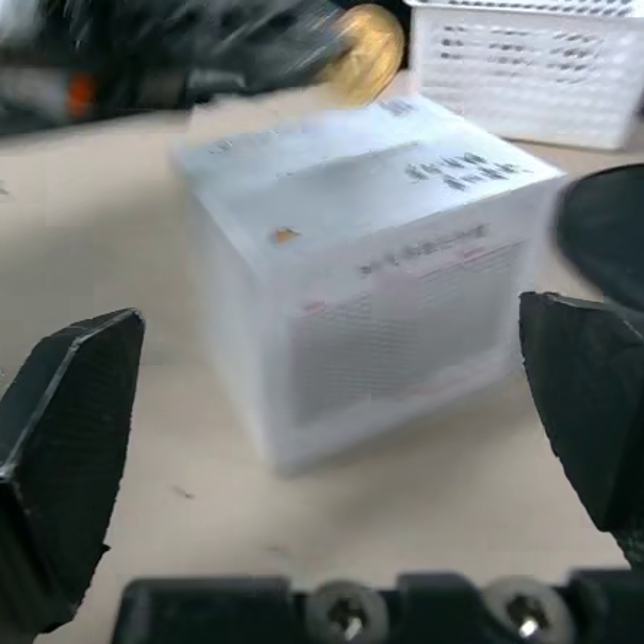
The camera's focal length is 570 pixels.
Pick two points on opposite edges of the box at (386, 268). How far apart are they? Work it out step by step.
True size ≈ 18.0 cm
Opposite edges: (347, 111), (422, 412)
Apparent size = √((422 - 347)² + (412 - 111)²) = 310 px
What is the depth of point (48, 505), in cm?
6.5
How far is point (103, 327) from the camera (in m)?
0.082
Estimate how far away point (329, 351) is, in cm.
26.9
